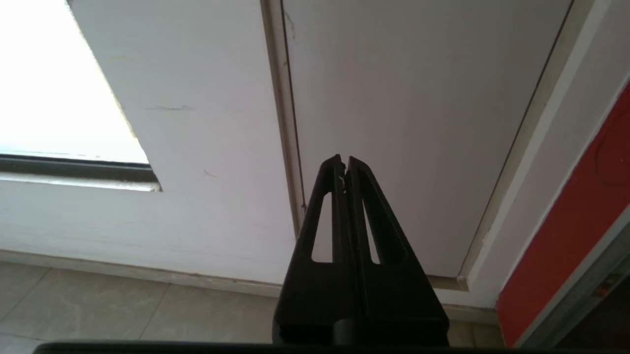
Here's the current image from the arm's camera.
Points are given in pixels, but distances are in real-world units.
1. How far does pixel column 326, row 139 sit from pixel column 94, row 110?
67 centimetres
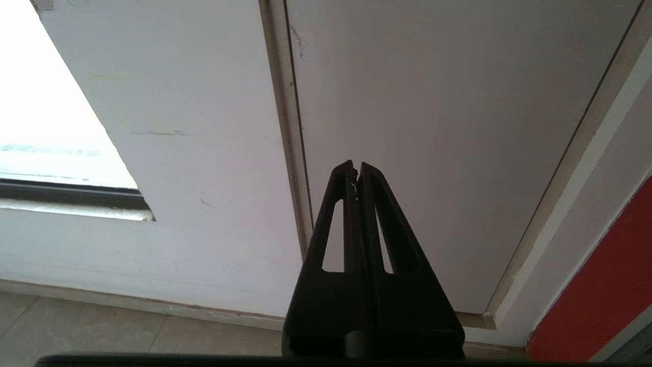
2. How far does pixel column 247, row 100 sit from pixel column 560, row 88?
53 centimetres
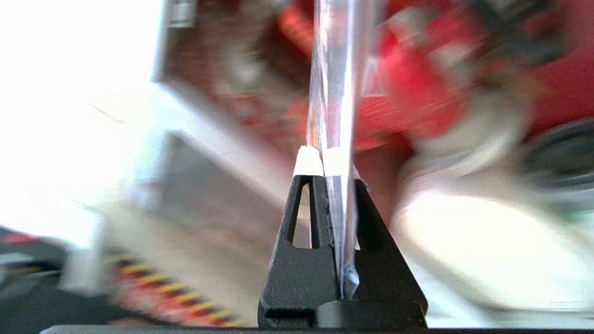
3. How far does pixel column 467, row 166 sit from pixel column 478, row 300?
27 centimetres
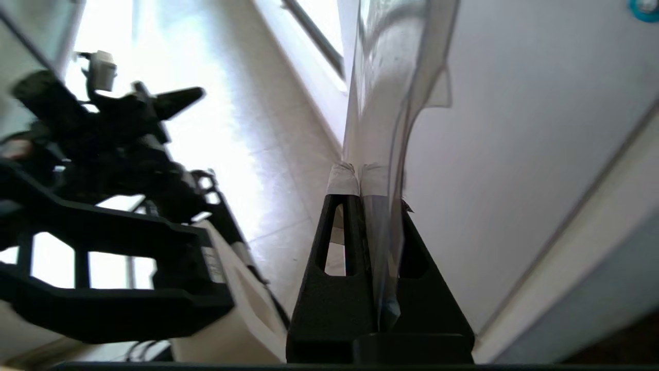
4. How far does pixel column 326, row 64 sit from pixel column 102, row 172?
120 centimetres
